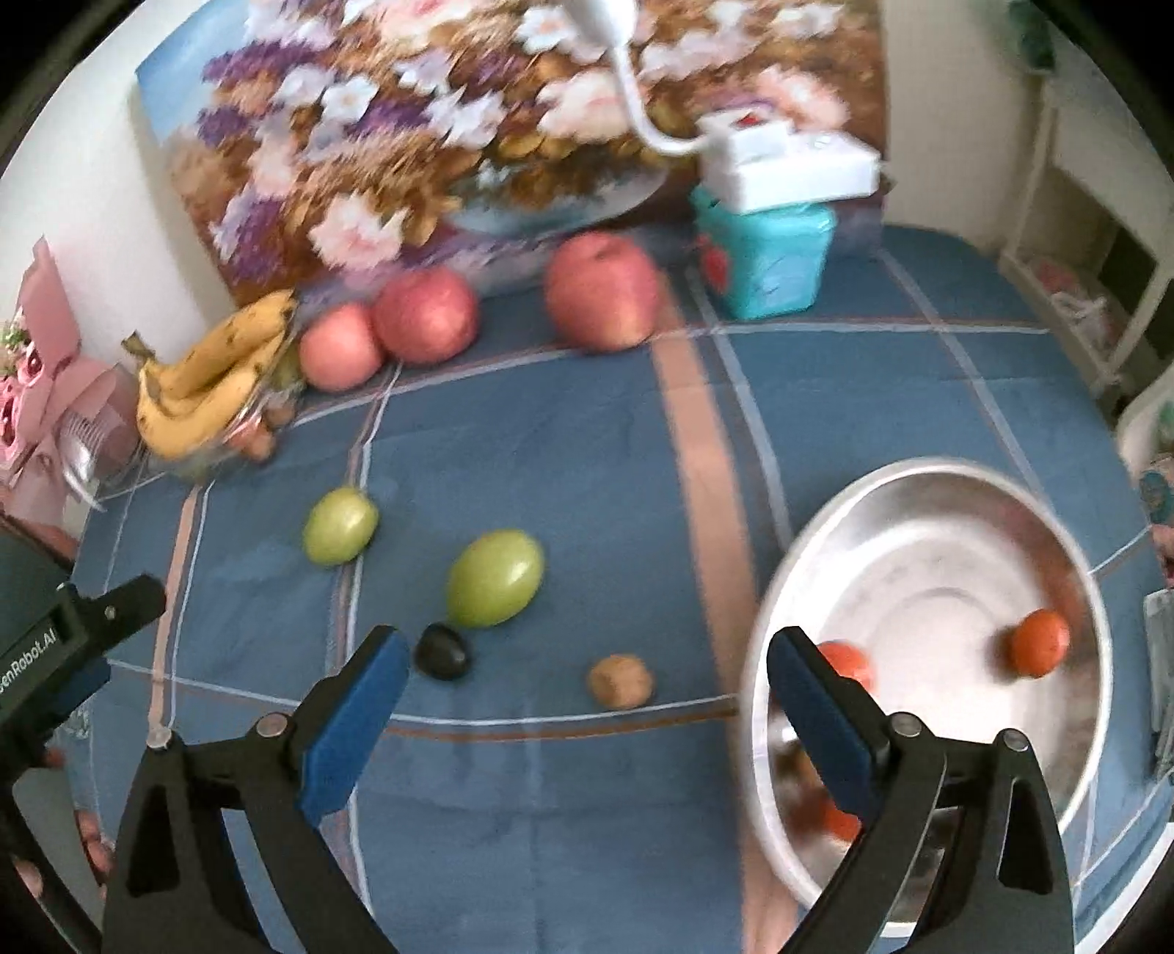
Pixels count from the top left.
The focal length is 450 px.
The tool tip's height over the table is 77 mm.
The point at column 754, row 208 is 80 mm above the table.
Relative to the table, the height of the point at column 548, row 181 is 80 mm.
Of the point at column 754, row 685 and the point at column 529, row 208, the point at column 754, row 685 is lower.
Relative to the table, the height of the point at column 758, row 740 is 29 mm.
